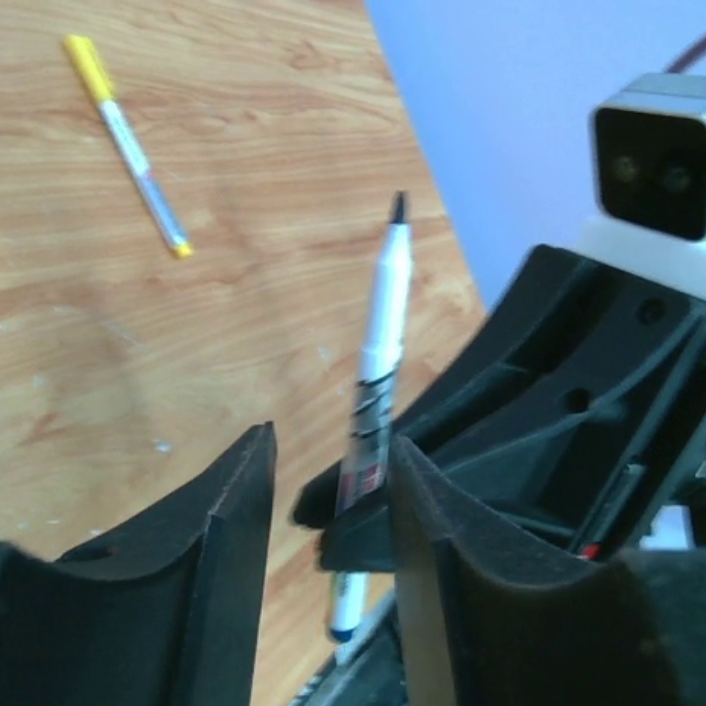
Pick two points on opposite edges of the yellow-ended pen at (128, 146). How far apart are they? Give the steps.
True size: about 14.2 cm
Edges: (73, 36), (184, 256)
Size in the image = sqrt((184 - 73)^2 + (256 - 36)^2) = 246 px
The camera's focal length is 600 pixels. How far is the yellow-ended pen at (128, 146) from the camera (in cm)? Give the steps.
Distance = focal length * true size / size in the image = 600 * 14.2 / 246 = 34.6 cm
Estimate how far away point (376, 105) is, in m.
0.61
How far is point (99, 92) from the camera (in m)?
0.35
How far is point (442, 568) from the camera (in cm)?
7.5
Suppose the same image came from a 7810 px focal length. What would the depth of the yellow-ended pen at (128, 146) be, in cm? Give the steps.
Distance = focal length * true size / size in the image = 7810 * 14.2 / 246 = 450.8 cm
